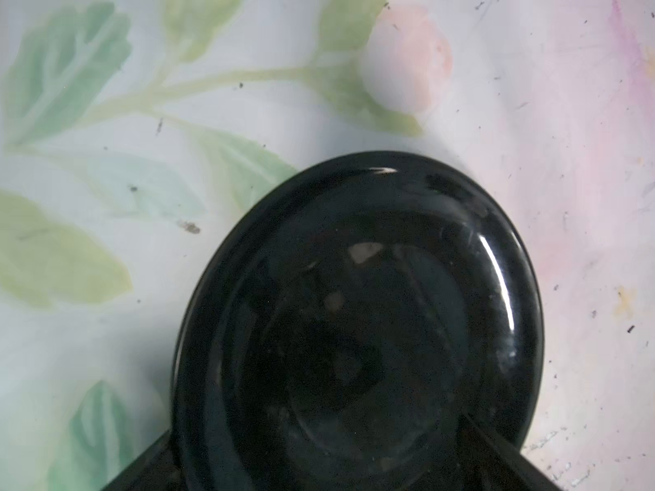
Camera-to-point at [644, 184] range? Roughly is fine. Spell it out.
Seven inches

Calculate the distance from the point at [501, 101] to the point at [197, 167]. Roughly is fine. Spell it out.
Six inches

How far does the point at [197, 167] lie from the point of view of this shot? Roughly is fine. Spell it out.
Four inches

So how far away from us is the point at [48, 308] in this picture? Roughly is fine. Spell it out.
Three inches

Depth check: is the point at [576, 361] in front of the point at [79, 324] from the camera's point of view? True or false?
False

